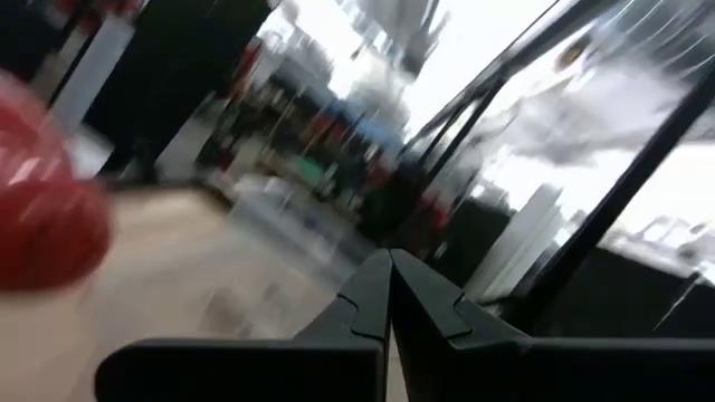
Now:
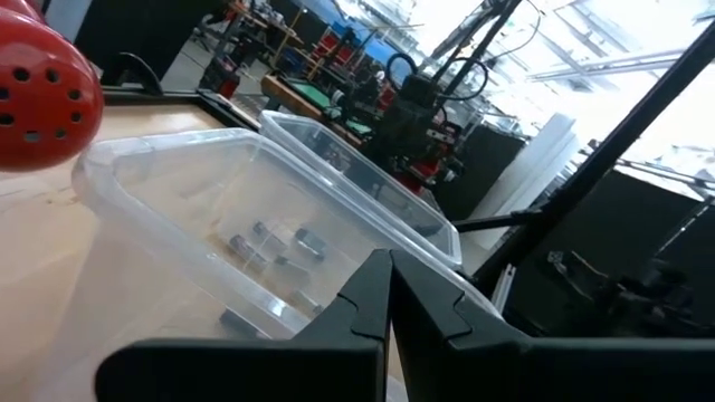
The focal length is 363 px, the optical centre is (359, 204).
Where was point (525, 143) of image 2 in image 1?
[511, 218]
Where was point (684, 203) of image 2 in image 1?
[670, 281]
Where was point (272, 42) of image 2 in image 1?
[269, 121]
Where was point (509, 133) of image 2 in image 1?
[496, 208]
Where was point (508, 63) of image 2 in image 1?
[492, 140]
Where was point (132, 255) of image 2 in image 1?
hidden
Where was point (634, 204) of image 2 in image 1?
[623, 279]
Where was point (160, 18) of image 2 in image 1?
[165, 100]
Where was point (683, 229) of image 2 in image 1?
[675, 305]
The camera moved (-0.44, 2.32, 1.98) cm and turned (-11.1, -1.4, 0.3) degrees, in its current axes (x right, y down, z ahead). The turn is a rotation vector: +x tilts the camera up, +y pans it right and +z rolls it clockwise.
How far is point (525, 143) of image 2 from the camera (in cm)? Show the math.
Match in image 1: (511, 218)
Lens distortion: small
With the camera's turn undone = (511, 218) rotated by (11.1, 1.4, -0.3) degrees = (523, 146)
Parallax in y = 146 - 143 = 3 px, too small to triangulate
Depth ≈ 490.3 cm
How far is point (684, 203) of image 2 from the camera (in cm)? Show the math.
Match in image 1: (670, 281)
Lens distortion: small
With the camera's turn undone = (670, 281) rotated by (11.1, 1.4, -0.3) degrees = (679, 209)
Parallax in y = 209 - 203 = 6 px, too small to triangulate
Depth ≈ 236.2 cm
